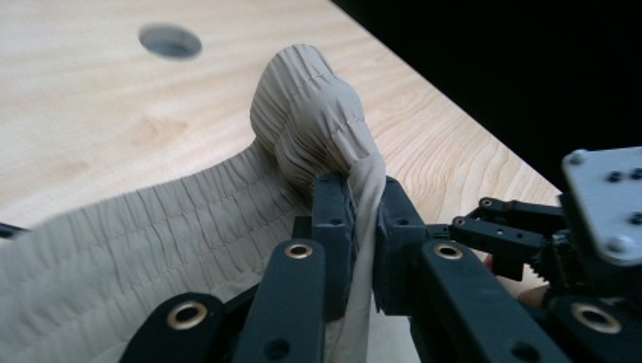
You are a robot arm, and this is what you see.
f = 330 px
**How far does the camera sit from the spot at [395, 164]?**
29.2 cm

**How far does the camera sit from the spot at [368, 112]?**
32.6 cm

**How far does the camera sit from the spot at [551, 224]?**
18.6 cm

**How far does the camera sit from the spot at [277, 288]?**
6.1 cm

